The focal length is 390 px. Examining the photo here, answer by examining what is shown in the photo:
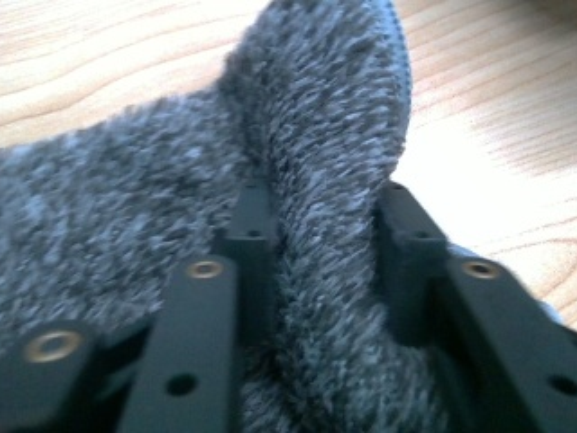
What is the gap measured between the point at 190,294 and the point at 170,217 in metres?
0.05

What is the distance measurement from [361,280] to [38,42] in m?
0.15

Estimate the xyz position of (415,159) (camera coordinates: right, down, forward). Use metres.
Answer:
(0.042, -0.019, 0.127)

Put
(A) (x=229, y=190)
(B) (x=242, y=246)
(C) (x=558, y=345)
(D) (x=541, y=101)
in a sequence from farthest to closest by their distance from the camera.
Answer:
1. (D) (x=541, y=101)
2. (A) (x=229, y=190)
3. (B) (x=242, y=246)
4. (C) (x=558, y=345)

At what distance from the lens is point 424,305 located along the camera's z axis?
0.08 m

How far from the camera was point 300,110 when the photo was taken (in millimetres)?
97

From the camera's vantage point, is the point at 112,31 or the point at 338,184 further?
the point at 112,31

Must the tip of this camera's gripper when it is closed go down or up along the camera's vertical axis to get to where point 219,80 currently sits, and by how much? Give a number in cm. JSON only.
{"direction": "up", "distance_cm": 4.2}

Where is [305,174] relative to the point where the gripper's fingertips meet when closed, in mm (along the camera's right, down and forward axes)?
(-3, -6, -13)

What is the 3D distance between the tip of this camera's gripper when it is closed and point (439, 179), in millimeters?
45

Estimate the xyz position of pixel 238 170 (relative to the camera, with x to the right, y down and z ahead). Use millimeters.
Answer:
(-14, -13, 111)

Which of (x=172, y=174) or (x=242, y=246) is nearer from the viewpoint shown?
(x=242, y=246)

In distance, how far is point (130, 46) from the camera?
0.15 metres

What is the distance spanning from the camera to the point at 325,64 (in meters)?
0.10

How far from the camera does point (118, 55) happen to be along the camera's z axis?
0.15 meters

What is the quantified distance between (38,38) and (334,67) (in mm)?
125

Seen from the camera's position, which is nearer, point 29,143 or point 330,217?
point 330,217

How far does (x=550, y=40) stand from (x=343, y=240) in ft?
0.42

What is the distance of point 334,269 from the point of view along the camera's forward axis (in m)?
0.09

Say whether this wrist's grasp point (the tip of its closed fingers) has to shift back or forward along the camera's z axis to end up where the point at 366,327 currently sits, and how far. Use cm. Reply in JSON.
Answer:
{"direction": "back", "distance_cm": 2.6}

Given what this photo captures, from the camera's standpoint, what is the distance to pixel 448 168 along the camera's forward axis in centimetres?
12.6

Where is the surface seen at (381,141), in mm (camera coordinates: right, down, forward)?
(21, -17, 89)

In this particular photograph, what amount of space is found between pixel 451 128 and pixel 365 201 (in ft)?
0.21

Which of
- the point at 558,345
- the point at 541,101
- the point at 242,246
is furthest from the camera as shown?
the point at 541,101

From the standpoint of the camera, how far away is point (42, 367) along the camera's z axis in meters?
0.05

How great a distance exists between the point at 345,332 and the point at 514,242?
6.7 centimetres

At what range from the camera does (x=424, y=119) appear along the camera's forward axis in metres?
0.13
